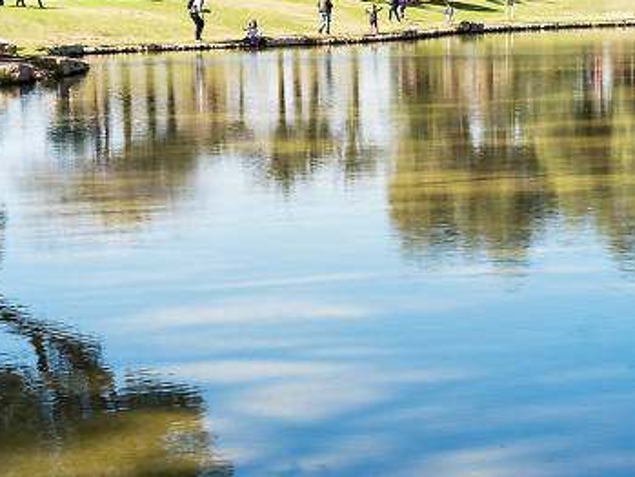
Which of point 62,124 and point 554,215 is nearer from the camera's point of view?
point 554,215

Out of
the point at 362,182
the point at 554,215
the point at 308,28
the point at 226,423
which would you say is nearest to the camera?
the point at 226,423

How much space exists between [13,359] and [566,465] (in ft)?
11.2

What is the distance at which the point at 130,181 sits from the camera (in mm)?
14230

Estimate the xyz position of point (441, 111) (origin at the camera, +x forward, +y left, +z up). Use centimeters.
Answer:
(2056, -196, 201)

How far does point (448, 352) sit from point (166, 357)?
1.60 metres

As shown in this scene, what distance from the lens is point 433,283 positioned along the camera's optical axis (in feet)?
29.7

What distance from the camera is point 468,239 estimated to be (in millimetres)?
10499

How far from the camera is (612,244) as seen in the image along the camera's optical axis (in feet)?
33.0

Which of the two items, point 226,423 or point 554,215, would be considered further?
point 554,215

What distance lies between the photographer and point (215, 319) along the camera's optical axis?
328 inches

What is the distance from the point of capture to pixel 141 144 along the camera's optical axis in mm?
17385

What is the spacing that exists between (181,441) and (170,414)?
41 centimetres

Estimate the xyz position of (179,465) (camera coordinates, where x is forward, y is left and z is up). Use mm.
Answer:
(5827, 607, -997)

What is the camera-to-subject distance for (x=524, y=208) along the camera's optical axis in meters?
11.7

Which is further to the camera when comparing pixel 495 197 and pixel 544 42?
pixel 544 42

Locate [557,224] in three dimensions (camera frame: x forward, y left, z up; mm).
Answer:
(10916, -2025, 114)

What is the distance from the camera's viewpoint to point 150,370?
23.8 ft

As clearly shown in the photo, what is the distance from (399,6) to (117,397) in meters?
50.0

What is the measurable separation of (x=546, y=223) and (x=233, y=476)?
5.92m

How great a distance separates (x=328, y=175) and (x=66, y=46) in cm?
2877

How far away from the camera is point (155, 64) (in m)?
35.5

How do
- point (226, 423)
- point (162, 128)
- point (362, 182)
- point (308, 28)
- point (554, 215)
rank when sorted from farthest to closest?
point (308, 28)
point (162, 128)
point (362, 182)
point (554, 215)
point (226, 423)
